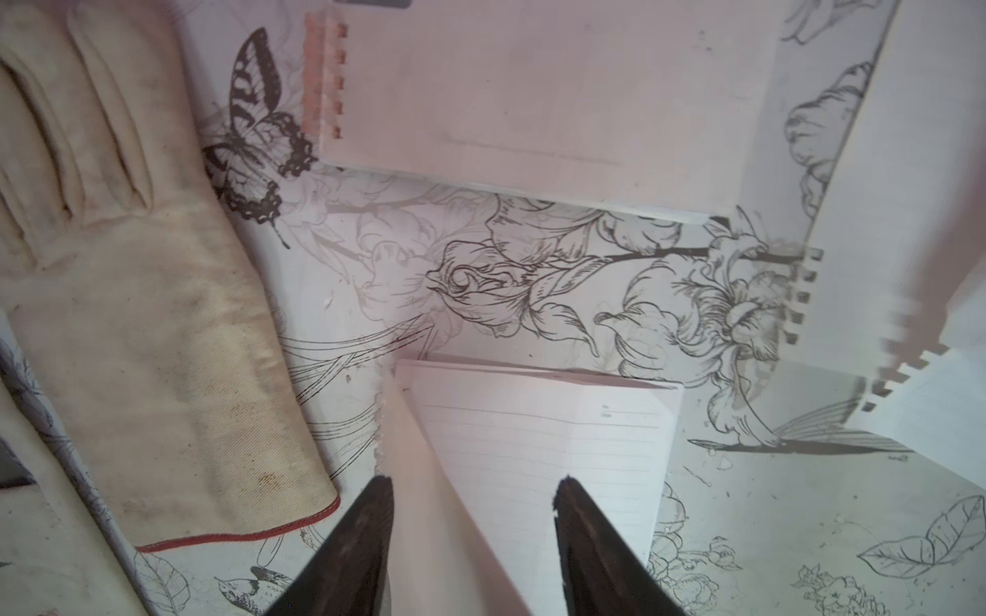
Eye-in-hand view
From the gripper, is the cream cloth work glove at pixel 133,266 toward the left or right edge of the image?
left

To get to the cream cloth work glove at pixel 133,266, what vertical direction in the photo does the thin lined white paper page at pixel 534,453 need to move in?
up

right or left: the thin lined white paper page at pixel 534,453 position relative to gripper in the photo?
right

